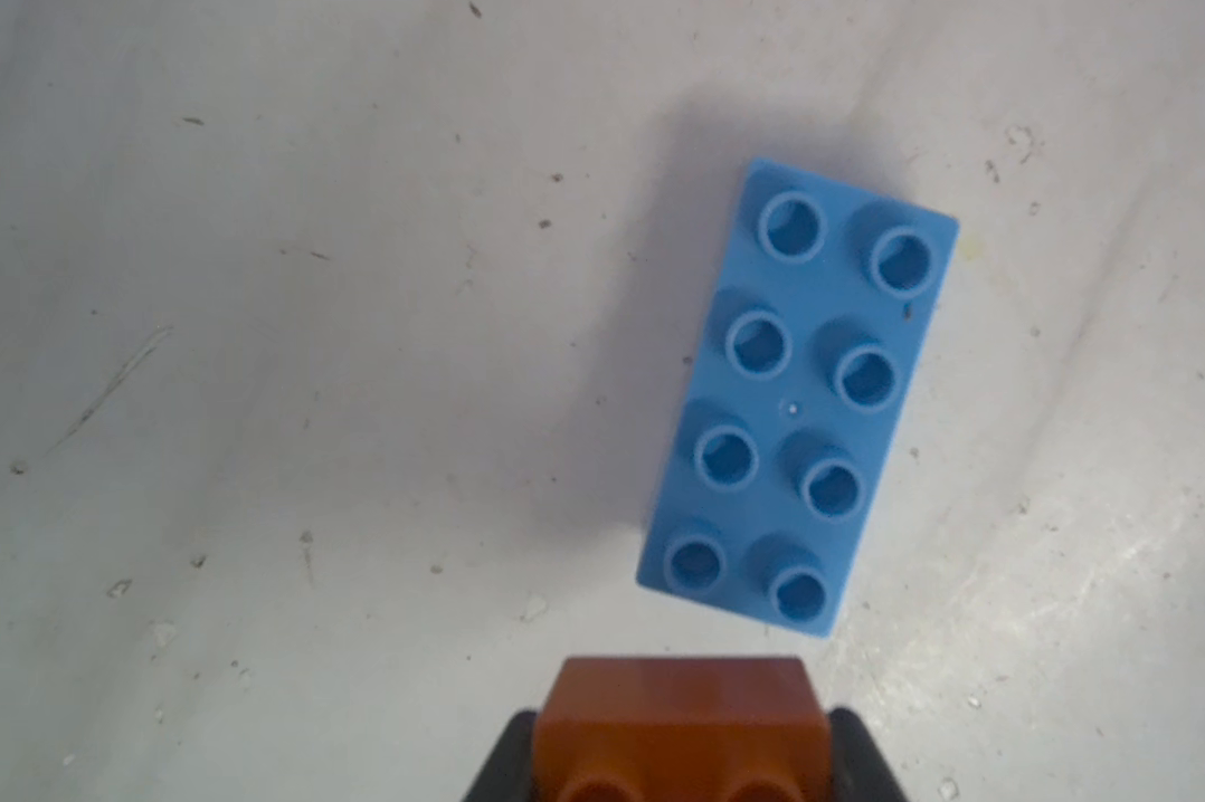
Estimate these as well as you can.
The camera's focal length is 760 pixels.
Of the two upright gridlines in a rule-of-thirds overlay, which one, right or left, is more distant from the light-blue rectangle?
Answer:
left
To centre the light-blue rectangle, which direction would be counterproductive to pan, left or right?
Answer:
left
